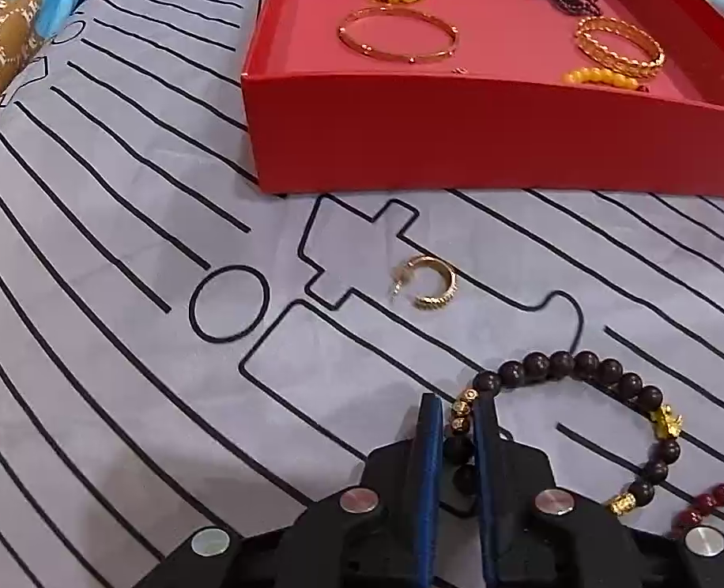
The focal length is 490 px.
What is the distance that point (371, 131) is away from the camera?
13.9 centimetres

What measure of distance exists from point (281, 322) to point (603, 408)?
98 millimetres

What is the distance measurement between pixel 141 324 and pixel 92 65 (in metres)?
0.165

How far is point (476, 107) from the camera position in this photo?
0.433 ft

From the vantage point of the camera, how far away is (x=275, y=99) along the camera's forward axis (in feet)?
0.414

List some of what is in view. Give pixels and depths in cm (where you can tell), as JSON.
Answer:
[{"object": "gold hoop earring", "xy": [429, 281]}, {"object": "red tray", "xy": [520, 147], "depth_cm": 14.7}, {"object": "dark bead bracelet", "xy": [603, 368]}]

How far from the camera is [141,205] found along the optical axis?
162 millimetres

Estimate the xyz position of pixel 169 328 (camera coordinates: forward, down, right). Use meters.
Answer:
(0.139, 0.010, -0.059)

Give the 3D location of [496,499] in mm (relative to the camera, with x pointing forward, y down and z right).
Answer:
(77, 36, 22)

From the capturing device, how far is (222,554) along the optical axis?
0.069 m

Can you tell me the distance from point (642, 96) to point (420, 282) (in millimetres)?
94

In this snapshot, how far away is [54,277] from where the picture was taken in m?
0.146

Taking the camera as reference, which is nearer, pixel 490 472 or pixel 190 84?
pixel 490 472

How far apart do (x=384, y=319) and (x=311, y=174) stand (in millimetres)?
53

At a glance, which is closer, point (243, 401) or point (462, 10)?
point (243, 401)

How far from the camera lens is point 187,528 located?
0.363ft

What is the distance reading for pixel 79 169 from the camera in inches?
6.74
